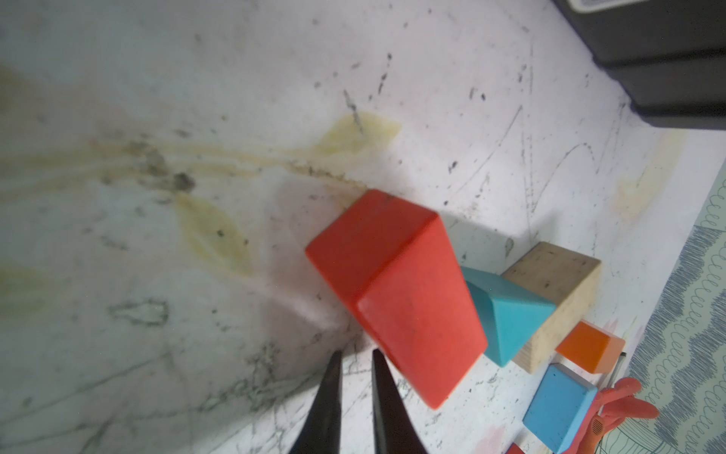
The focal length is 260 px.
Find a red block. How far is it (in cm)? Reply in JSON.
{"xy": [422, 309], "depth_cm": 6.4}
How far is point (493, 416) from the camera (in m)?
0.19
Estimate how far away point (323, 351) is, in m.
0.09
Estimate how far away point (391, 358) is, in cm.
6.5
